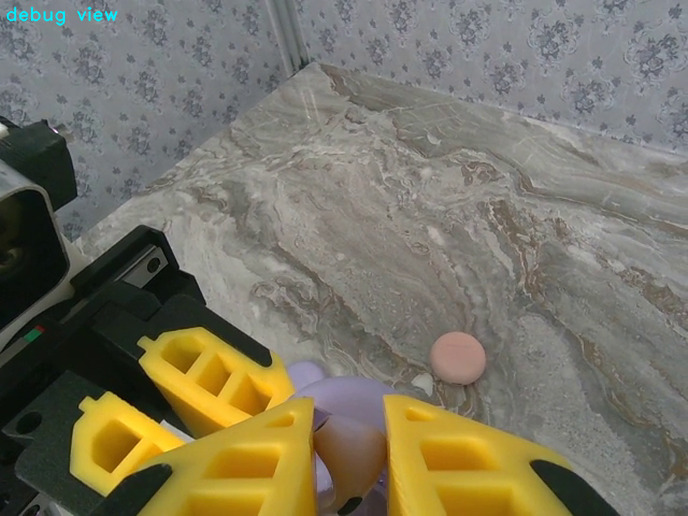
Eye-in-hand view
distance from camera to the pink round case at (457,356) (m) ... 0.378
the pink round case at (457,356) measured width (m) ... 0.048
